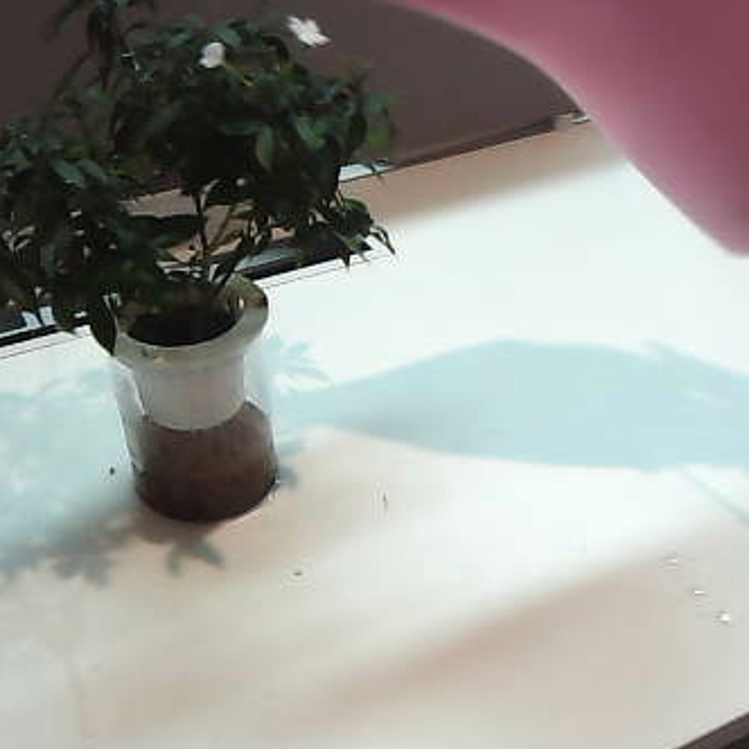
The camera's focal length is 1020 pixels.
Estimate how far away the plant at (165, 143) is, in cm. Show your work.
Real size ≈ 16.2 cm
Opposite edges: (127, 327), (192, 16)
Size in pixels = sqrt((192 - 127)^2 + (327 - 16)^2) = 318 px
Distance = focal length * real size / size in pixels = 1020 * 16.2 / 318 = 52.0 cm
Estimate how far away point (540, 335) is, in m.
0.867
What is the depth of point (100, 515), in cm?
70.7
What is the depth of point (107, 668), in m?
0.608
